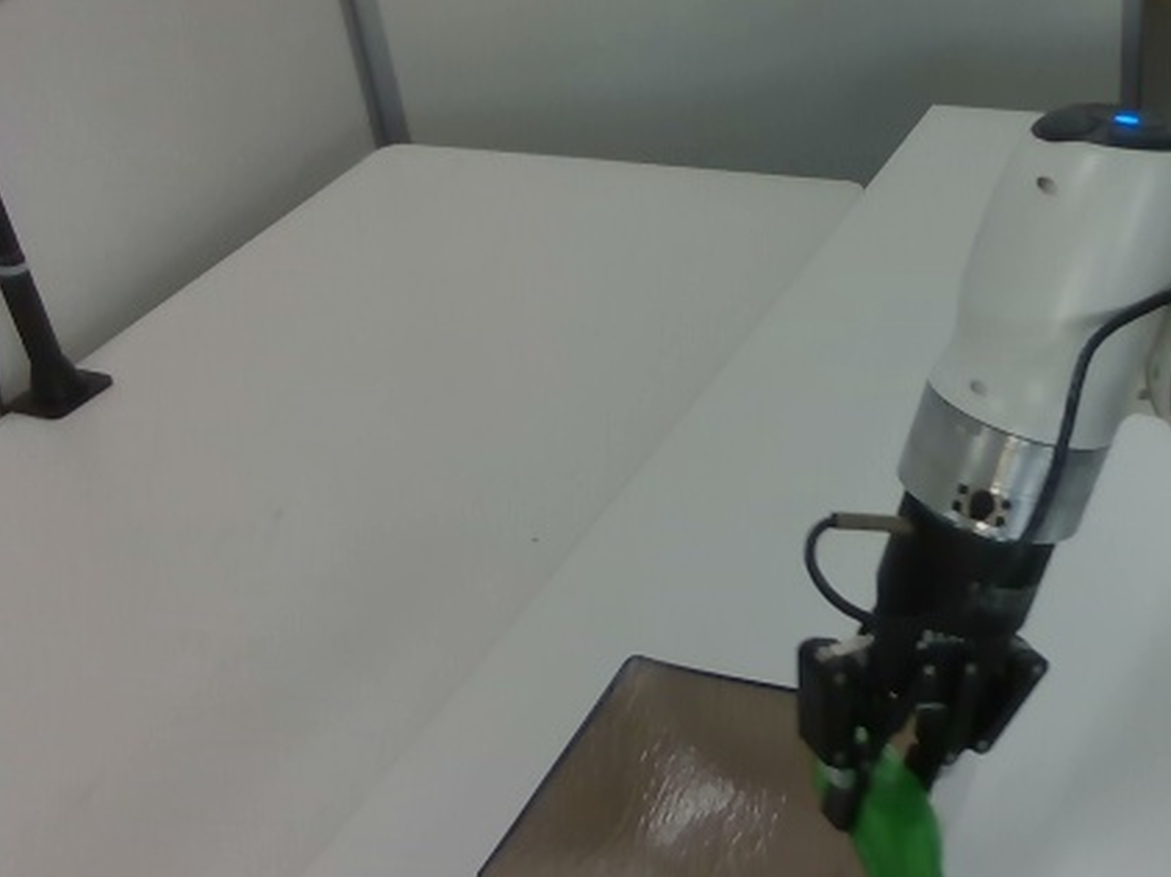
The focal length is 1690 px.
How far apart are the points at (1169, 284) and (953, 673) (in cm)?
21.4
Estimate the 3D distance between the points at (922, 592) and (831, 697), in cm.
6.5
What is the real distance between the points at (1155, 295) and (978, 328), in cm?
7.4
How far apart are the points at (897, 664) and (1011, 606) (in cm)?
6.1
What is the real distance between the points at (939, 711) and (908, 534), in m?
0.107
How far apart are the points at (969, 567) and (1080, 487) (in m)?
0.060
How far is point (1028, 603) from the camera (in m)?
0.773
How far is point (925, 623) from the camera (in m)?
0.761
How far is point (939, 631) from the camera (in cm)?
76.1
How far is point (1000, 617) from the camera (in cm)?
76.2
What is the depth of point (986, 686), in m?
0.845
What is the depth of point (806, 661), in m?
0.777
